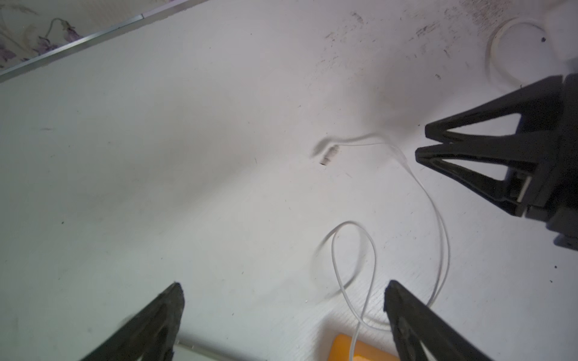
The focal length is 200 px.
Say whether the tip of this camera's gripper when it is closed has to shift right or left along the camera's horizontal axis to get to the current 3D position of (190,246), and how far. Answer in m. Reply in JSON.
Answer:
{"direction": "left", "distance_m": 0.095}

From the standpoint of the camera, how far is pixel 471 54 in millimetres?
288

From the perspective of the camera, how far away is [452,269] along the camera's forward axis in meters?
0.236

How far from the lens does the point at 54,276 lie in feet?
0.599

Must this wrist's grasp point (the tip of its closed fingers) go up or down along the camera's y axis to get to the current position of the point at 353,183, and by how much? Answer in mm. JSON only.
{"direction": "up", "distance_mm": 45}

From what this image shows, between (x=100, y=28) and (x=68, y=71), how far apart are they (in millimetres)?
64

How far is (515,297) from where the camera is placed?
0.800 ft

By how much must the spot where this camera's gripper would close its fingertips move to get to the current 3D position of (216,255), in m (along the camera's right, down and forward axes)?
(-0.069, 0.022, 0.107)

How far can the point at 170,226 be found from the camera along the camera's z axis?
7.90 inches

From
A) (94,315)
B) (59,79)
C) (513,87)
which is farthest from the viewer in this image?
(513,87)

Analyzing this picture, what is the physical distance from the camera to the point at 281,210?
0.217m

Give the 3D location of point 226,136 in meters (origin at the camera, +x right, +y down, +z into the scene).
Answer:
(-0.065, -0.043, 0.222)

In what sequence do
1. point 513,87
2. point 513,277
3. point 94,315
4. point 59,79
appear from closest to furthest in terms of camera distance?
point 94,315
point 59,79
point 513,277
point 513,87

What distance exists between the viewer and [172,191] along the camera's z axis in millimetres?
206

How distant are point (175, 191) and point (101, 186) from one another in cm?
6.9

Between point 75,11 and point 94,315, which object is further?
point 75,11

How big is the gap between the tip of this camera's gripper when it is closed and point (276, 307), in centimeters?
12.8

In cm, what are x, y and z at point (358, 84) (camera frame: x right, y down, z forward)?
(9.0, -11.1, 25.4)

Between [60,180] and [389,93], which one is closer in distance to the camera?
[60,180]

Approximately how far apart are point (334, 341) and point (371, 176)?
0.168 metres

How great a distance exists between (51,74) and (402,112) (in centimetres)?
39.7

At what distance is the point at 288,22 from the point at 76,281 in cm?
34.3

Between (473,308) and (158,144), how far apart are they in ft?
1.283

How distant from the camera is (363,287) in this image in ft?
0.712

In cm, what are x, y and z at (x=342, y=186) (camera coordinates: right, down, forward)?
(6.4, 0.9, 23.0)

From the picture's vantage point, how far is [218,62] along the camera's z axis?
0.770 feet
